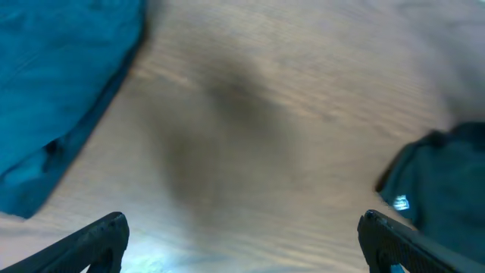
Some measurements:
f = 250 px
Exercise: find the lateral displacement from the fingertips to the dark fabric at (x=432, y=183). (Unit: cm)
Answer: 26.2 cm right
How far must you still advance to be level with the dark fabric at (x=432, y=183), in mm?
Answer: around 207 mm
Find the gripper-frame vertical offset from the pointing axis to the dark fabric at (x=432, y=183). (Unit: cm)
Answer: 13.5 cm down
